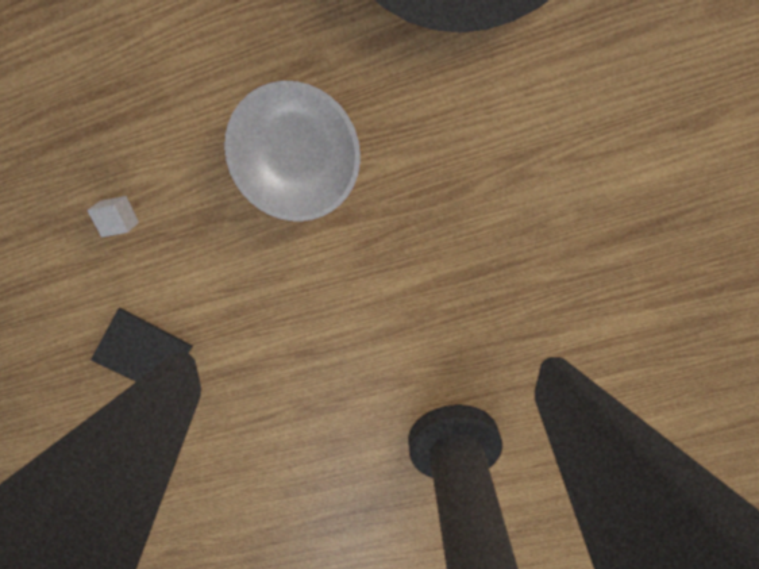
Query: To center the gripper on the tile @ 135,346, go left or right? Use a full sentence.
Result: Aligning the TCP with the tile @ 135,346 requires a shift to the left.
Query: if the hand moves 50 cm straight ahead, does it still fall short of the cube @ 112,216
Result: no
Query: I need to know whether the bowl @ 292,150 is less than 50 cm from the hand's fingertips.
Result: yes
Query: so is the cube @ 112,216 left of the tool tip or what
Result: yes
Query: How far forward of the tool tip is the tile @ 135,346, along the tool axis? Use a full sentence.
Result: Along where the gripper points, the separation between its tips and the tile @ 135,346 is 22.4 cm.
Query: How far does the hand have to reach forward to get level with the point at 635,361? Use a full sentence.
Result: In the pointing direction, the distance still to close between the jaws and the point at 635,361 is 23.8 cm.
